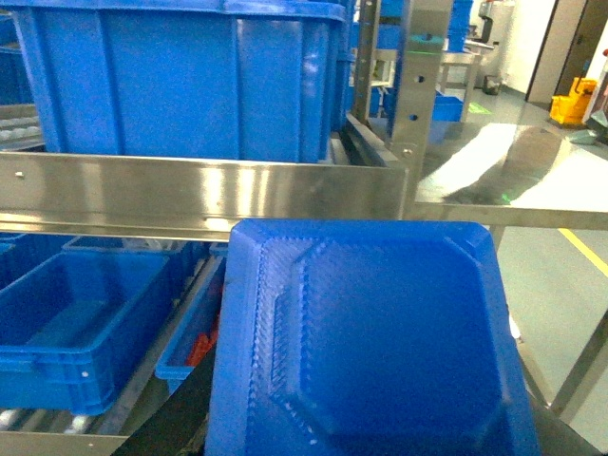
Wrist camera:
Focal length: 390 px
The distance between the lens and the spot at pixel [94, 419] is 76.6 centimetres.
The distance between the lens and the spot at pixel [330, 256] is 6.7 centimetres.
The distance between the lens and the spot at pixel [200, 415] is 6.5 centimetres.
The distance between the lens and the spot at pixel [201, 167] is 41.2 centimetres.
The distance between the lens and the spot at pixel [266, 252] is 6.7 centimetres.
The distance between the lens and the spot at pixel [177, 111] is 40.4 centimetres.
